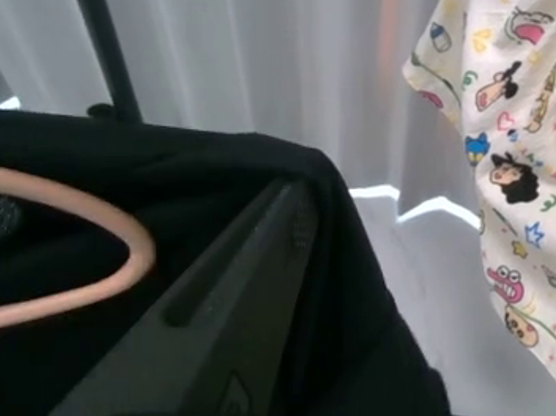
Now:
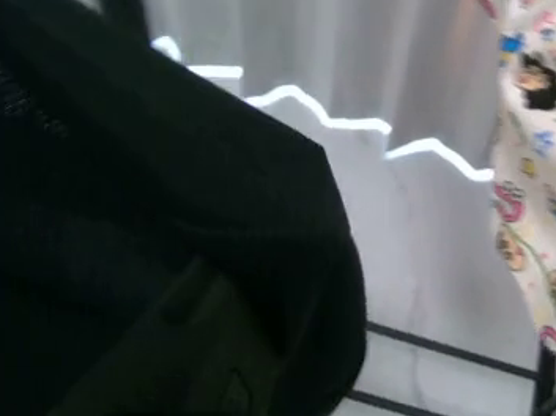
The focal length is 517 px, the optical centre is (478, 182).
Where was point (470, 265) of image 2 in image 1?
[487, 332]
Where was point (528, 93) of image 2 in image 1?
[505, 187]
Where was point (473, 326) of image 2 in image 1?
[496, 395]
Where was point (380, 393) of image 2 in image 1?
out of view
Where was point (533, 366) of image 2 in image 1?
out of view
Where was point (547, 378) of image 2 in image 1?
out of view
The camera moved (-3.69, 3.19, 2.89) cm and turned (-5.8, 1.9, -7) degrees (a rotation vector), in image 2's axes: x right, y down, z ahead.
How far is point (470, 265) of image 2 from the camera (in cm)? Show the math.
Match in image 1: (487, 332)
Lens distortion: small
Without the rotation = (487, 332) rotated by (5.8, -1.9, 7) degrees = (455, 276)
Shift in x = 455 − 470 = -15 px
Pixels from centre = 455 − 478 = -23 px
Depth = (focal length × move right − pixels from centre × move ahead) ÷ shift = (517 × (-3.69) − (-23) × 2.89) ÷ (-15) = (-1907.73 − (-66.47)) ÷ (-15) = -1841.26 ÷ (-15) = 122.8 cm
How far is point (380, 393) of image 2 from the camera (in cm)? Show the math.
Match in image 1: out of view, so can't triangulate
Estimated depth ≈ 101.0 cm
